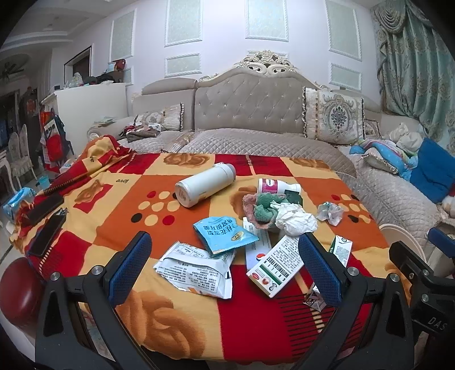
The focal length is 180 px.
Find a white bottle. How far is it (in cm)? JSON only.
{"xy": [196, 188], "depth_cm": 38.7}
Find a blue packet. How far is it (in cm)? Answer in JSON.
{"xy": [220, 234], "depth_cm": 29.0}
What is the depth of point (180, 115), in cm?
168.9
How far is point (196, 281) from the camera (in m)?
0.218
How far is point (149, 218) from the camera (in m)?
0.368
